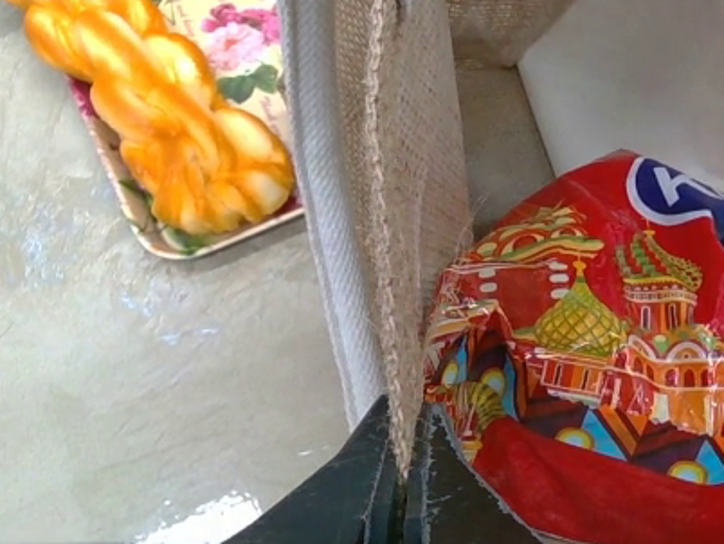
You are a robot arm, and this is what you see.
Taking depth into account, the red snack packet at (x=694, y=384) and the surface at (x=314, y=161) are 11 cm apart.
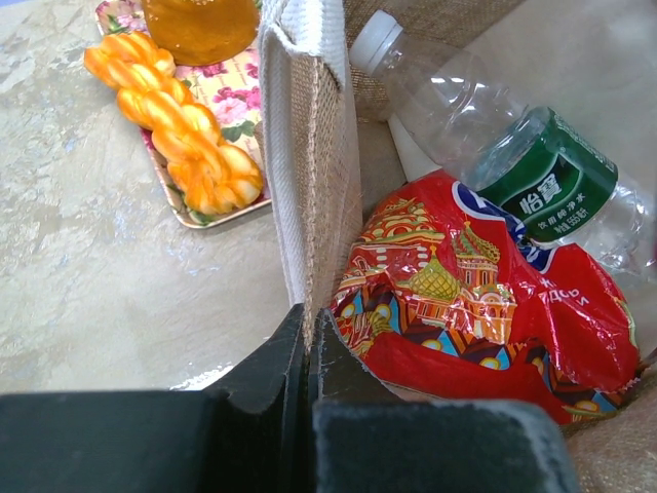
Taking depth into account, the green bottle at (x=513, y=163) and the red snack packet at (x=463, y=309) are 10 cm apart.
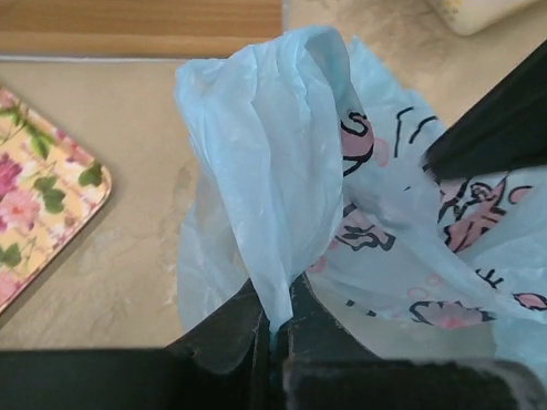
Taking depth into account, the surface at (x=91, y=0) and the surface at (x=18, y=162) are 17 cm apart.
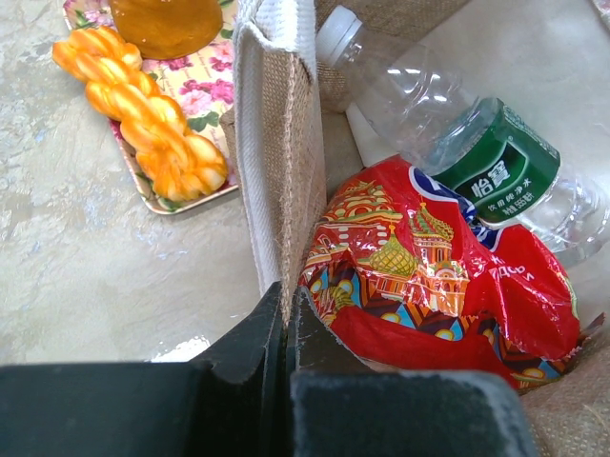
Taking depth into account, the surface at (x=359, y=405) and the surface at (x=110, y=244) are 35 cm apart.
